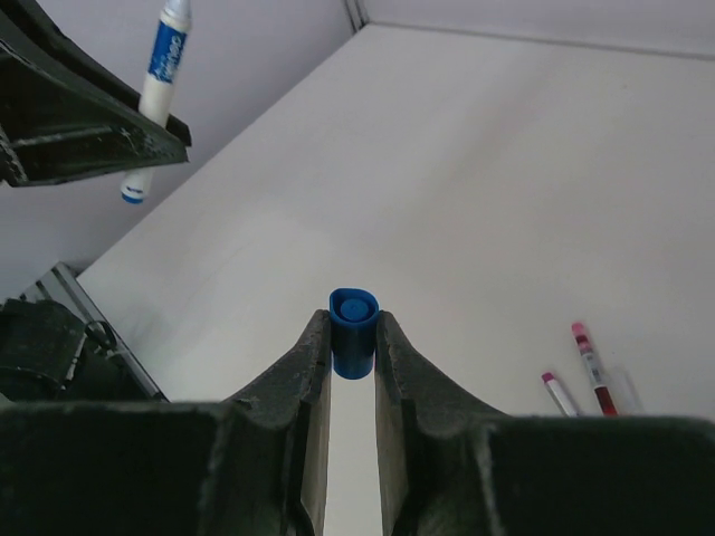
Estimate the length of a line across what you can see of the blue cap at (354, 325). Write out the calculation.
Physical size ≈ 3.2 cm
Opposite edges: (354, 288), (354, 379)
Size in pixels = 379 − 288 = 91 px
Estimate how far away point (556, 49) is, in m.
0.627
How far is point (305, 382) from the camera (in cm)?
8.8
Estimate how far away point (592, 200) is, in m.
0.456
